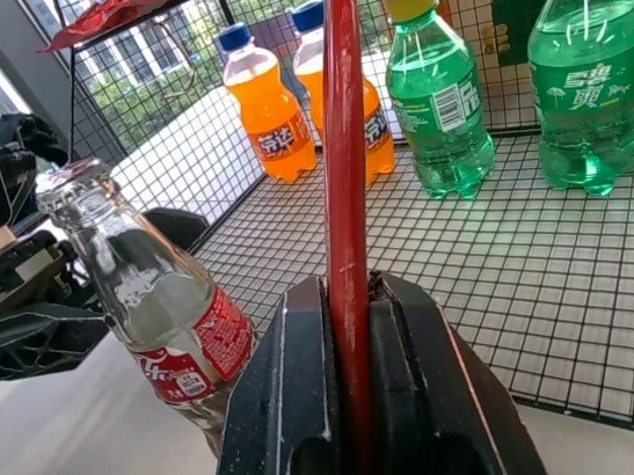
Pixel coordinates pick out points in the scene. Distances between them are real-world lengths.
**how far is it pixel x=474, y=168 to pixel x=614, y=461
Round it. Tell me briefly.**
My estimate is 21 centimetres.

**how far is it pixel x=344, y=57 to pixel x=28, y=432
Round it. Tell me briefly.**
My estimate is 39 centimetres.

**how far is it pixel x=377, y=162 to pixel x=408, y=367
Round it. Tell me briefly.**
My estimate is 36 centimetres.

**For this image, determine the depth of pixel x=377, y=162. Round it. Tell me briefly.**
The camera is 42 centimetres from pixel x=377, y=162.

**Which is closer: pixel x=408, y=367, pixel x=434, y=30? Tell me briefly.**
Pixel x=408, y=367 is the nearer one.

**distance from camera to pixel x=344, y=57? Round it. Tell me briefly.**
Somewhere near 8 centimetres.

